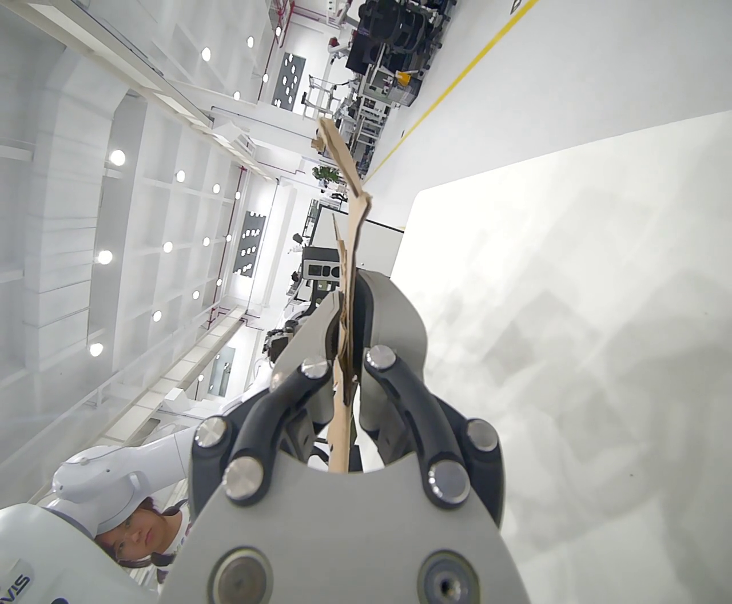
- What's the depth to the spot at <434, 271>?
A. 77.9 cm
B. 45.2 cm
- B. 45.2 cm
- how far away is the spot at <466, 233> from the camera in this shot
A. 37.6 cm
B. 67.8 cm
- A. 37.6 cm
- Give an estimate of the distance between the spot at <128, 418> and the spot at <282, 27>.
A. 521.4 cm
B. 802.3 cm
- B. 802.3 cm
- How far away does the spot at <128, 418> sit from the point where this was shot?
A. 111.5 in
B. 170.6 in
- B. 170.6 in
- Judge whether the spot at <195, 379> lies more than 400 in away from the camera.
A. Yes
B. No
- B. No
